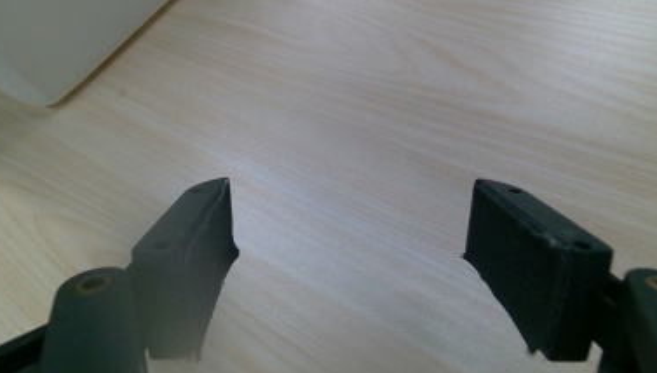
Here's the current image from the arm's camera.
Depth estimate for the surface at (237,370), please. Reply in plain English.
=> The distance from the camera to the surface at (237,370) is 14.7 centimetres.
Depth estimate for the bin at (42,23), please. Reply in plain English.
=> The distance from the camera to the bin at (42,23) is 18.8 centimetres.
Depth estimate for the surface at (443,178), please. Reply in plain English.
=> The distance from the camera to the surface at (443,178) is 17.7 centimetres.
Depth estimate for the surface at (363,32), please. Reply in plain English.
=> The distance from the camera to the surface at (363,32) is 22.3 centimetres.
Depth estimate for the surface at (365,84), please. Reply in plain English.
=> The distance from the camera to the surface at (365,84) is 20.6 centimetres.
Depth estimate for the surface at (117,14), please. Reply in plain English.
=> The distance from the camera to the surface at (117,14) is 22.0 centimetres.
